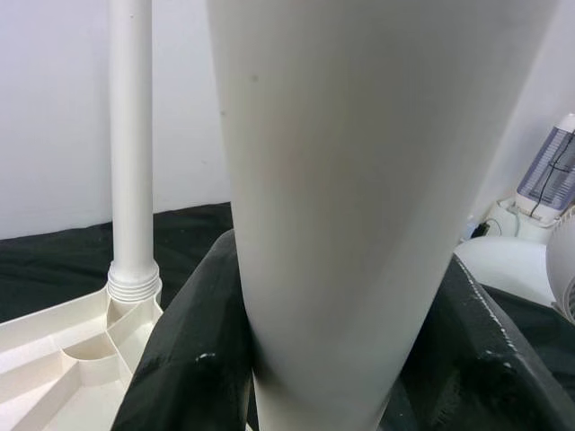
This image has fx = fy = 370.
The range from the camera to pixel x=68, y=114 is 19.5 inches.
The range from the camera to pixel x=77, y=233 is 21.5 inches.
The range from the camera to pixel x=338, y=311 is 2.1 inches.
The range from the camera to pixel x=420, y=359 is 2.6 inches.
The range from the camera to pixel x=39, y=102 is 18.7 inches.
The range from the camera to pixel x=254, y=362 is 2.7 inches.
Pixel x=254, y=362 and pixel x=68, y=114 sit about 21.4 inches from each other.
